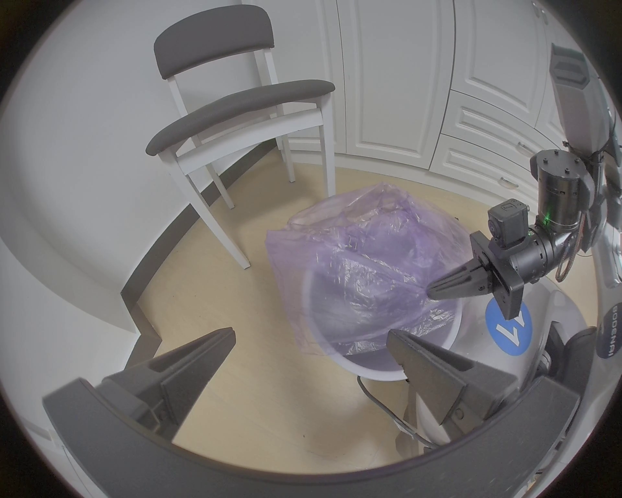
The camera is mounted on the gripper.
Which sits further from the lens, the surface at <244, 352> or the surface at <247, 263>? surface at <247, 263>
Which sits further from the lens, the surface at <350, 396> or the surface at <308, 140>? surface at <308, 140>
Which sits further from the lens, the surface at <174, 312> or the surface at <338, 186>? surface at <338, 186>
